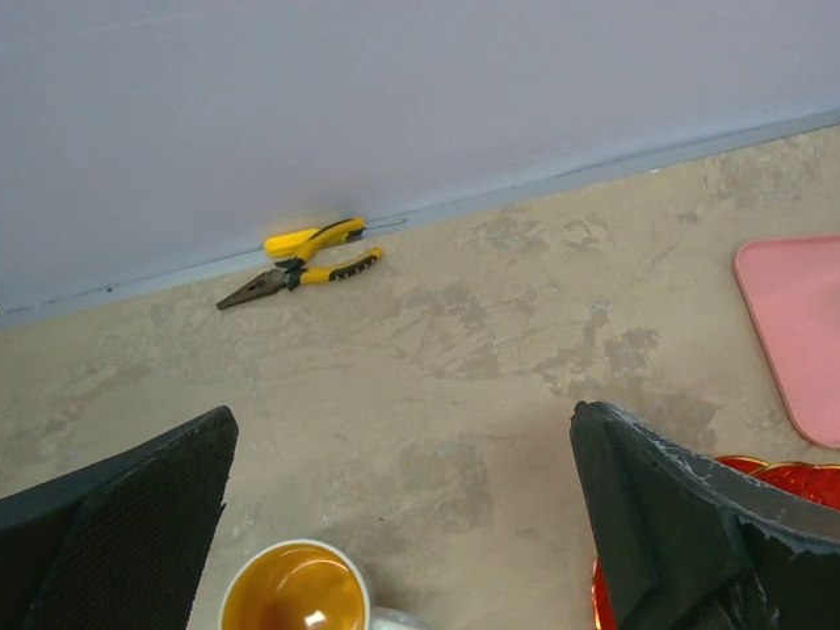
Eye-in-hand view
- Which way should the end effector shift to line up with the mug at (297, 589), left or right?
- Left.
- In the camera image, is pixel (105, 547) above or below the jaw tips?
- Below.
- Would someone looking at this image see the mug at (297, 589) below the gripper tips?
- Yes.
